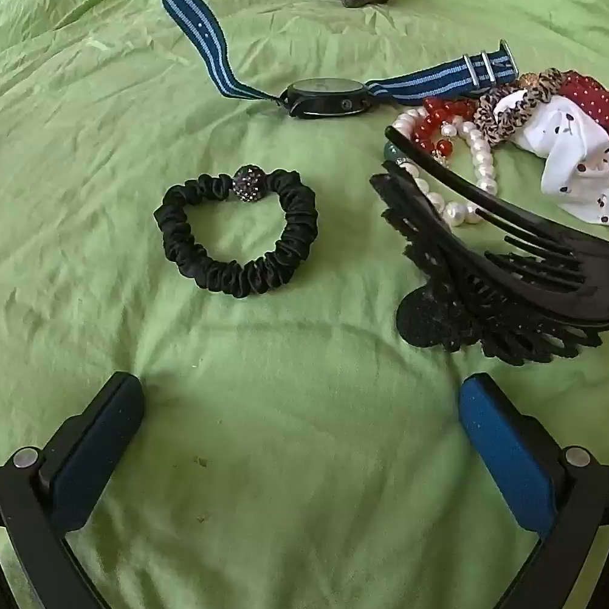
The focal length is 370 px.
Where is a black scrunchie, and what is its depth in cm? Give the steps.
Location: (273, 269)
Opposite edges: (163, 245), (317, 220)
Span in pixels = sqrt((317 - 163)**2 + (245 - 220)**2) = 156 px
True span ~ 5.2 cm
Distance = focal length * true span / span in pixels = 370 * 5.2 / 156 = 12.3 cm
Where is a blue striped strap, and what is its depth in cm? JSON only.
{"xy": [465, 74], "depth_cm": 16.8}
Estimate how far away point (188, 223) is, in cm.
13.3
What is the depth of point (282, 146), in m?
0.16
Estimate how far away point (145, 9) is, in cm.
30.1
